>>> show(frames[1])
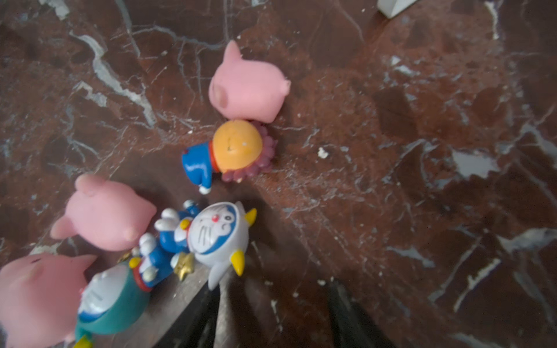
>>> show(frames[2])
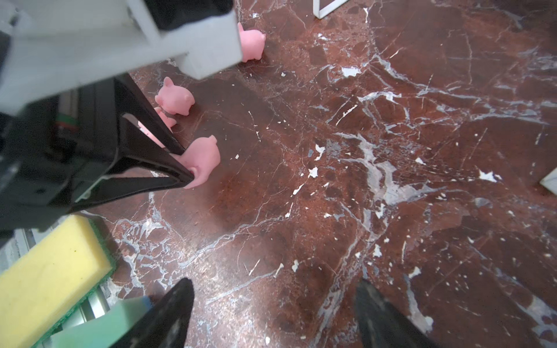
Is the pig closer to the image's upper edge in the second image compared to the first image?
yes
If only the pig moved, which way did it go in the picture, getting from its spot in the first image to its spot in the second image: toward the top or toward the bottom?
toward the top
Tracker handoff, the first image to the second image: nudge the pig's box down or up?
up
